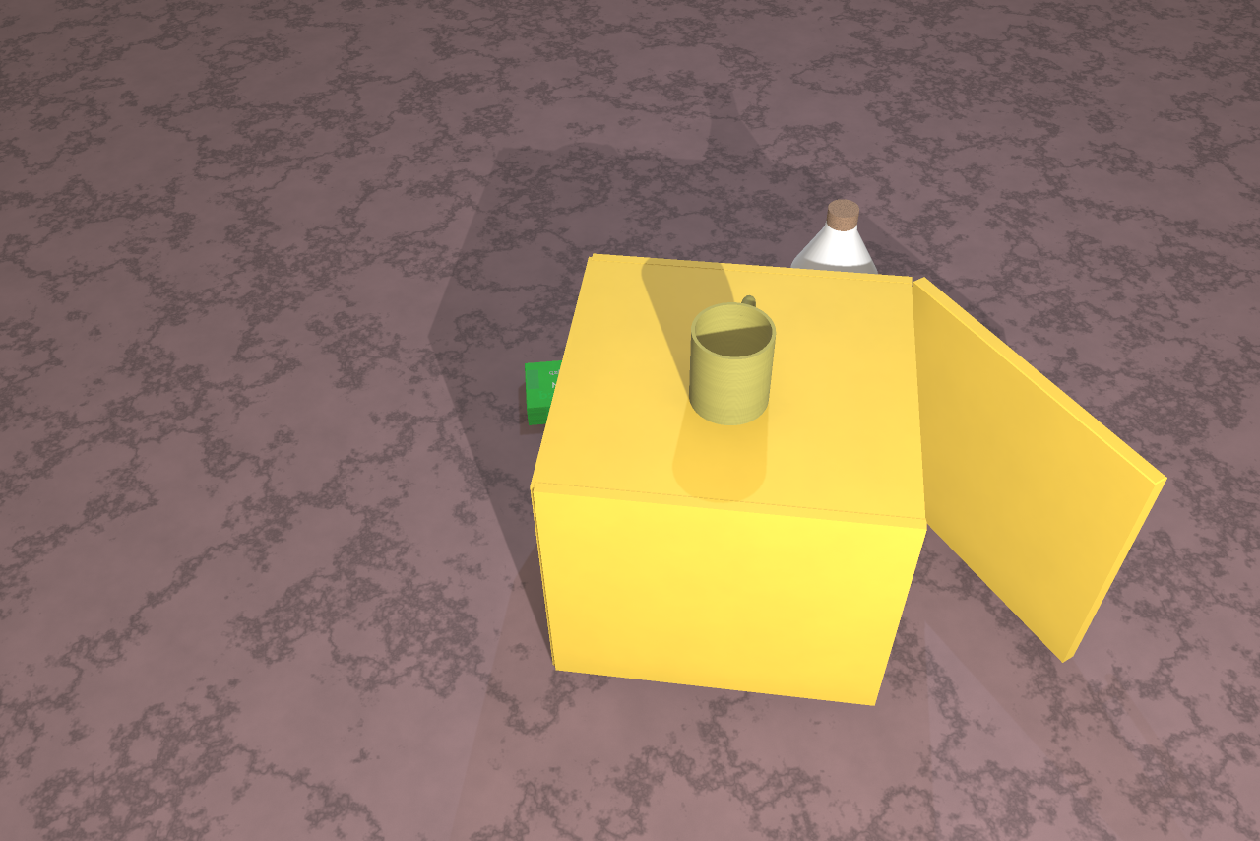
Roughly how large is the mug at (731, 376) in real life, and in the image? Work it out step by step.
True size ≈ 10.1 cm
Edges: (730, 425), (734, 303)
Size in the image = sqrt((734 - 730)^2 + (425 - 303)^2) = 122 px
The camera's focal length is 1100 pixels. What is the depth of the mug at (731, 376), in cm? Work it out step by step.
Distance = focal length * true size / size in the image = 1100 * 10.1 / 122 = 91.1 cm
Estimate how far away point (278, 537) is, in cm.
118.8
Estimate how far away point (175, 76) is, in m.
1.857
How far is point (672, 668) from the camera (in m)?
1.040
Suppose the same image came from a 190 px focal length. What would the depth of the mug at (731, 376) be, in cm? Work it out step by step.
Distance = focal length * true size / size in the image = 190 * 10.1 / 122 = 15.7 cm
